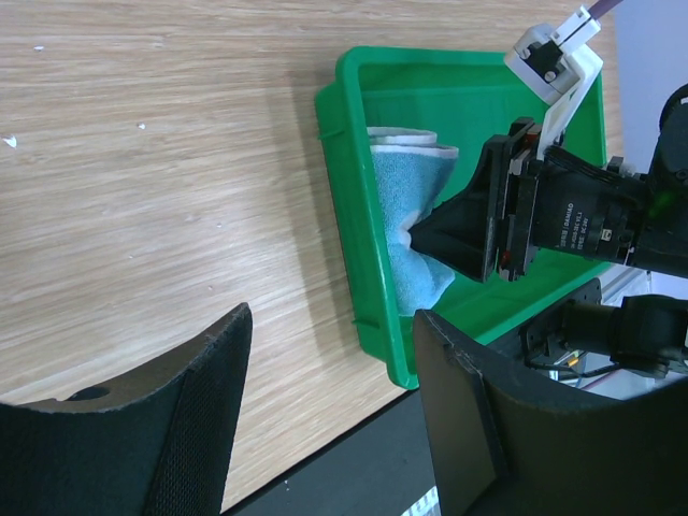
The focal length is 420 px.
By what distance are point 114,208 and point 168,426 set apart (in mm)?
213

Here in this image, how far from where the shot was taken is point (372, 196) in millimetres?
292

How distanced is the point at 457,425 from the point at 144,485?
0.210ft

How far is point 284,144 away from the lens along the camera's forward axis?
1.027 feet

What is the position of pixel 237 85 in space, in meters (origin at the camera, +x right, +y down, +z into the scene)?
(-0.074, -0.121, 0.289)

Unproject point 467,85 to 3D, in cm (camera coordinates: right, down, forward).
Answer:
(12.3, -17.7, 42.5)

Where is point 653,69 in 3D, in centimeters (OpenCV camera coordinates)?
(47.3, -29.4, 64.1)

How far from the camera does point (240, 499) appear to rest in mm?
305

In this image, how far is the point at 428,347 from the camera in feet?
0.403

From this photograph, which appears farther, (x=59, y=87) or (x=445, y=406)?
(x=59, y=87)

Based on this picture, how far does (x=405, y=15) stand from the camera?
0.380 metres

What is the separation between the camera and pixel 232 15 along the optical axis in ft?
0.936

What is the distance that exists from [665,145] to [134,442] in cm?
22.3

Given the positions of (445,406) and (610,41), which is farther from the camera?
(610,41)

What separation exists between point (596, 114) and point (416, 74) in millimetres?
289

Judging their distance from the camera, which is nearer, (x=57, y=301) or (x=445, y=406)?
(x=445, y=406)

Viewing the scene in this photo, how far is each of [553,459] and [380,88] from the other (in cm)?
34.6

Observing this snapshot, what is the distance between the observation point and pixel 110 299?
0.249 m

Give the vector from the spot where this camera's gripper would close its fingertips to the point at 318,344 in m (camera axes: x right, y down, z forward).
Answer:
(-0.018, 0.049, 0.189)

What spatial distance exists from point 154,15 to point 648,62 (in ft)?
2.356

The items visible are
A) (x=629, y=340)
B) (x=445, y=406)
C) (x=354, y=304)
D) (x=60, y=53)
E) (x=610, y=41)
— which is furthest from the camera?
(x=610, y=41)

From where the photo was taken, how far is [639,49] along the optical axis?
2.121 ft

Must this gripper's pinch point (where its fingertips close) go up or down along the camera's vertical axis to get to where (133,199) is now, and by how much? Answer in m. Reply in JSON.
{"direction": "up", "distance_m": 0.055}

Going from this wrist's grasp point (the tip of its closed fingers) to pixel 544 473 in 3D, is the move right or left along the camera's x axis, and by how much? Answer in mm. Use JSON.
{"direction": "right", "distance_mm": 32}

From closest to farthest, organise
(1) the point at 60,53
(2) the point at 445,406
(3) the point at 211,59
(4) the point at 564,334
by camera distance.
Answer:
(2) the point at 445,406
(1) the point at 60,53
(3) the point at 211,59
(4) the point at 564,334

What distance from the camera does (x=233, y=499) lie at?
0.301 m

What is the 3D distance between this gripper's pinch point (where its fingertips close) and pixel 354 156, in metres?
0.164
